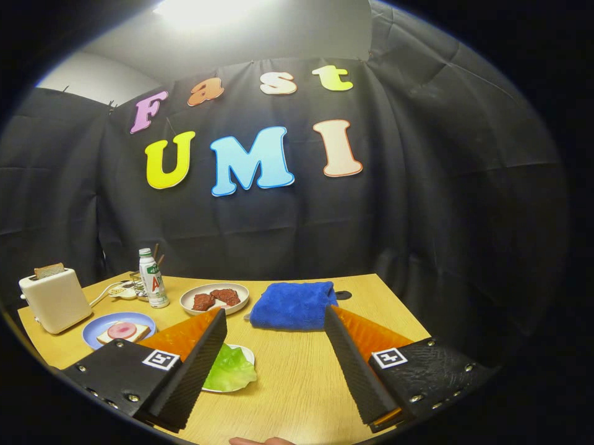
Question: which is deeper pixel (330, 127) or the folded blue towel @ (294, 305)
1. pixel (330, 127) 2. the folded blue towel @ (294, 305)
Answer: 1

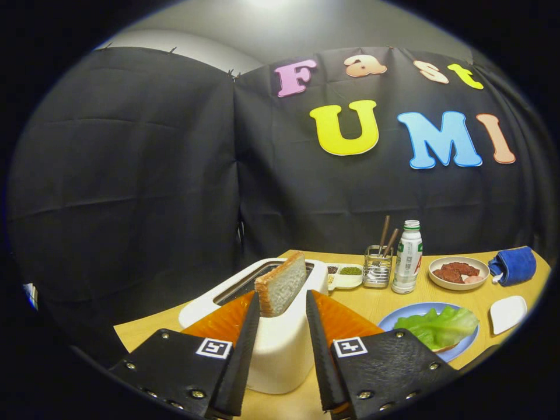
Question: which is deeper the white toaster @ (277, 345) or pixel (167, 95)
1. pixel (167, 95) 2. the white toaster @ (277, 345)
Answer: 1

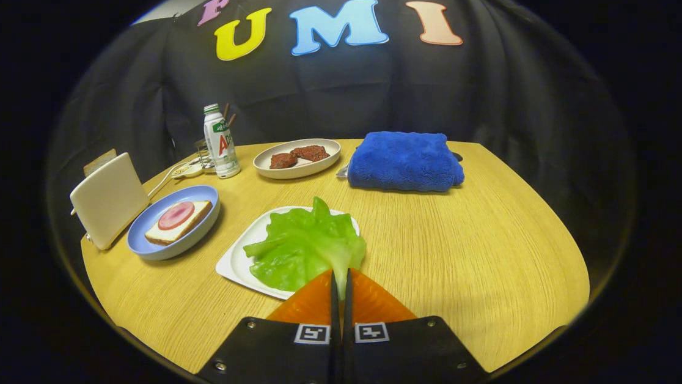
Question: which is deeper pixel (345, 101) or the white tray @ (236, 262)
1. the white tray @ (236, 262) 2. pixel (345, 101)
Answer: 2

